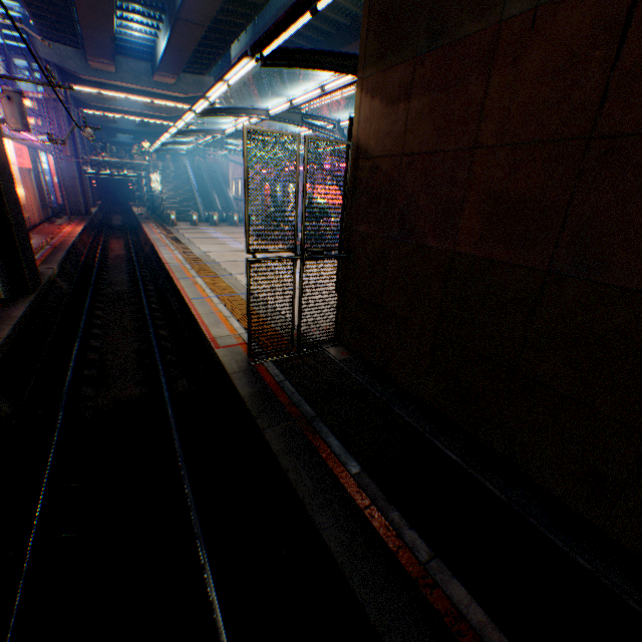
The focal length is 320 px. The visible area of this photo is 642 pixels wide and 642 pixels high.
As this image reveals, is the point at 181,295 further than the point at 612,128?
Yes

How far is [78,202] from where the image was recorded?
3484 centimetres

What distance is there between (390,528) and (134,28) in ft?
124

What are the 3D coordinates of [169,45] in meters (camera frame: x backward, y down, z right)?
(-25.16, -21.58, -11.91)

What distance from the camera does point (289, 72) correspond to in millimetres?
31297

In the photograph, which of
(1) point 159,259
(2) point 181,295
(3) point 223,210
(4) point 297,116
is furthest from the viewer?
(3) point 223,210

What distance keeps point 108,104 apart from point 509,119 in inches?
2219

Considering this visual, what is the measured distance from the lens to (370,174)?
6.81 metres

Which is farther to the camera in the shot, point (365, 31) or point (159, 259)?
point (159, 259)

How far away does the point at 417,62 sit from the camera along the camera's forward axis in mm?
5430

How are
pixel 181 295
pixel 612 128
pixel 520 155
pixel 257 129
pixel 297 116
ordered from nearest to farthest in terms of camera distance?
pixel 612 128 < pixel 520 155 < pixel 257 129 < pixel 181 295 < pixel 297 116

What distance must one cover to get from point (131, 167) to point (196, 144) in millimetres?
20288

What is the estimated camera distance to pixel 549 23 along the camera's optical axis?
379 centimetres

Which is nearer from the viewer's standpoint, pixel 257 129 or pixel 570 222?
pixel 570 222

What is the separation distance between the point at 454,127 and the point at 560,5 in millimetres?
1598

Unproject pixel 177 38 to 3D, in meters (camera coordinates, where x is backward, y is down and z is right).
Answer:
(-23.86, -20.99, -10.70)

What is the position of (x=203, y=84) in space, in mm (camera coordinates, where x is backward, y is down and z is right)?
(-36250, -26678, -13311)

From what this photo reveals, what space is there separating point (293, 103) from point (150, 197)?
37.0 metres

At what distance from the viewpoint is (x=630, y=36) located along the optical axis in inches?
127

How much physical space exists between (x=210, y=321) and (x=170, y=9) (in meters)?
25.5

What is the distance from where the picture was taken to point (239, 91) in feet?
124

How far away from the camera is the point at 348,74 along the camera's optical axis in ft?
26.7

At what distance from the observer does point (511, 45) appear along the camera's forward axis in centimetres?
417
